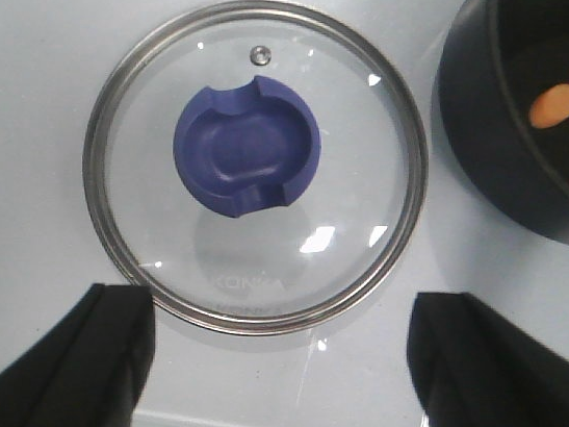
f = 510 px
Input: What margin of depth does the spot at (87, 234) have over the spot at (40, 422) (meters)? Return JSON.
Output: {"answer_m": 0.193}
Input: What margin of depth does the spot at (552, 56) have over the spot at (200, 107) (meters)? Return JSON.
Output: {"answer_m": 0.056}
Input: So how far is the spot at (101, 61) from the spot at (200, 107) (meters)? Return JSON.
Output: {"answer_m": 0.095}
Input: what depth is the spot at (175, 55) at
(in meters) Return JSON.
Output: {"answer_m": 0.269}
Input: Tell me the distance between the spot at (552, 56) and the spot at (175, 55). (in meters) Return JSON.
Output: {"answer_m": 0.196}
Input: depth from camera for the spot at (336, 88)
(in meters) Return JSON.
Output: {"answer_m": 0.268}
